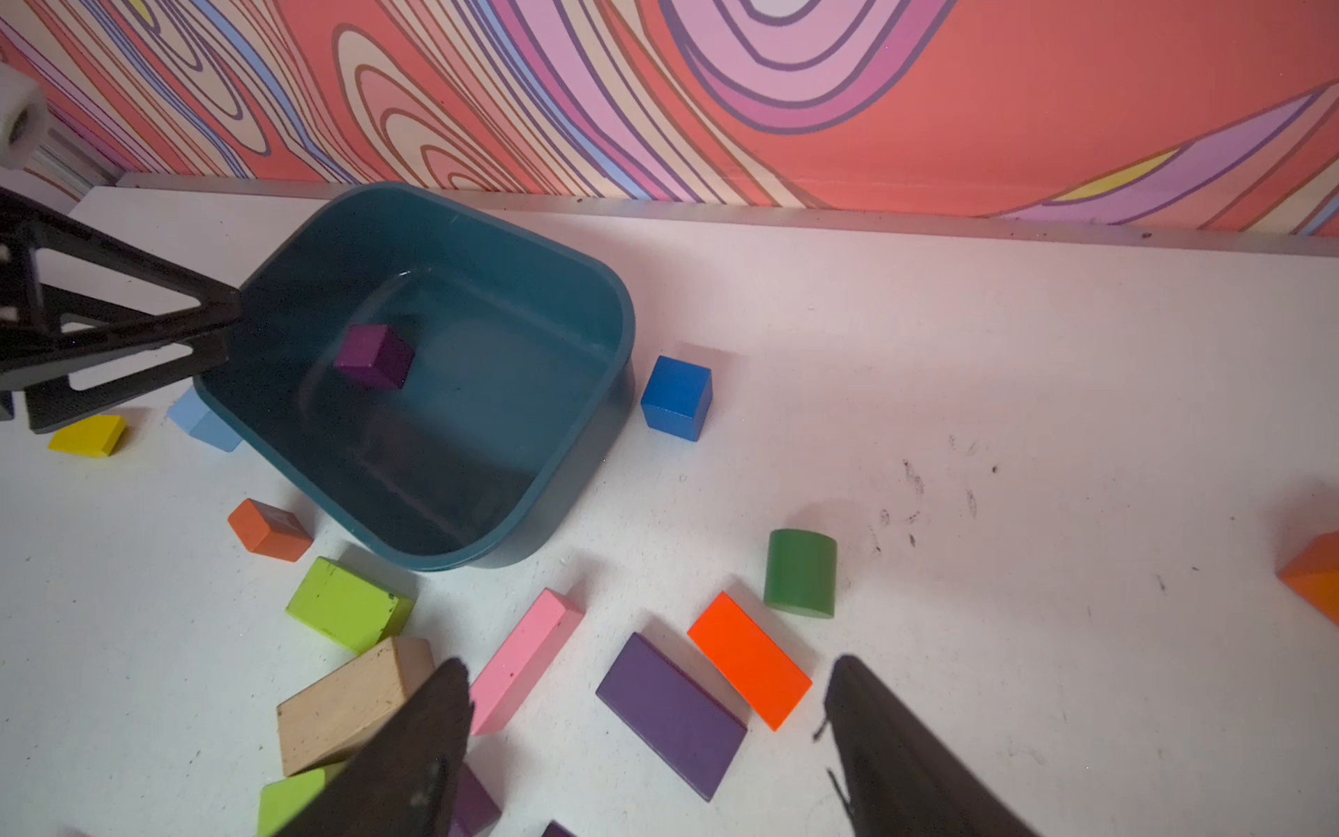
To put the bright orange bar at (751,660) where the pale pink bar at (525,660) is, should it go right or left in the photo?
Left.
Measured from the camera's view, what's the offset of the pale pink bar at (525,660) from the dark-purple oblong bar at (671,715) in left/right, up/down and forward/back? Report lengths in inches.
2.6in to the left, 0.8in up and 0.2in forward.
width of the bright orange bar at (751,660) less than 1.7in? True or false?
True.
